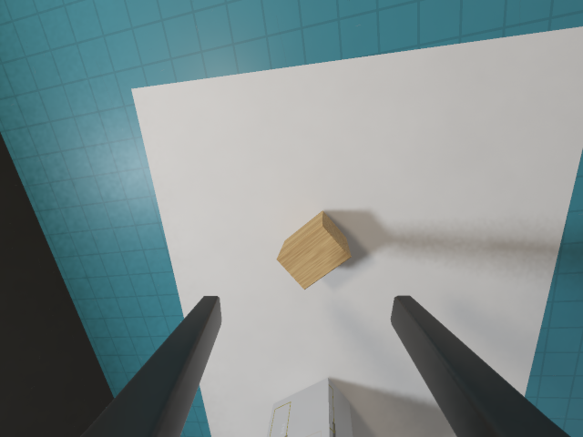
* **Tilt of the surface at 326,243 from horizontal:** 0°
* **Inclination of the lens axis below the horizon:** 73°
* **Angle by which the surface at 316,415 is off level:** 90°
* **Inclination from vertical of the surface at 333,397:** 0°
